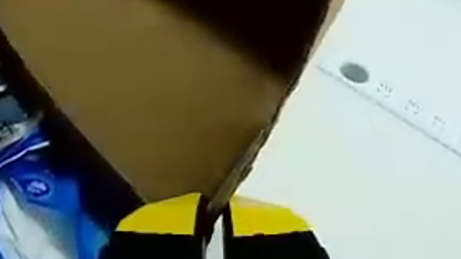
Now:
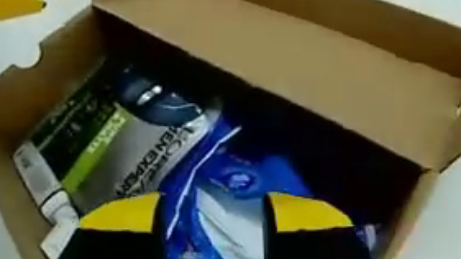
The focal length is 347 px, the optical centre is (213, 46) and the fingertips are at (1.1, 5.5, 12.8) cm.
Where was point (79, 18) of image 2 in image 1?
out of view
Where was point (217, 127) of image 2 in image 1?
[31, 135]
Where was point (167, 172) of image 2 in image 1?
out of view
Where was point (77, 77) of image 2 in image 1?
out of view
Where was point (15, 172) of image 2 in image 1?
out of view
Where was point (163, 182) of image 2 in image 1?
out of view
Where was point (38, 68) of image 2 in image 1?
out of view
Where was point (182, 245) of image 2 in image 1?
out of view
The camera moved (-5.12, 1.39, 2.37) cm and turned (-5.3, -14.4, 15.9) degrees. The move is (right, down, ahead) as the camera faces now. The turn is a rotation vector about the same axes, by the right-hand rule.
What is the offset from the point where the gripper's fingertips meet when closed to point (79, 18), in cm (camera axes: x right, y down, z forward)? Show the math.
Match in image 1: out of view, so can't triangulate
Depth: about 29.4 cm
Right of the camera: about -12.0 cm
Down from the camera: about -2.5 cm
From the fingertips = (right, down, depth) - fingertips = (-12.0, -2.5, 29.4) - (1.1, 5.5, 12.8) = (-13.1, -8.0, 16.6) cm
Between the fingers? no
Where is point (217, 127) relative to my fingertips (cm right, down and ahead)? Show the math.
Match in image 1: (31, 135)
Lens distortion: too large to triangulate
Depth: about 21.0 cm
Right of the camera = (x - centre x) * depth / focal length = (217 - 213) * 21.0 / 347 = 0.2 cm
Down from the camera = (y - centre y) * depth / focal length = (127 - 46) * 21.0 / 347 = 4.9 cm
From the fingertips = (right, down, depth) - fingertips = (0.2, 4.9, 21.0) - (1.1, 5.5, 12.8) = (-0.9, -0.6, 8.2) cm
Between the fingers? no
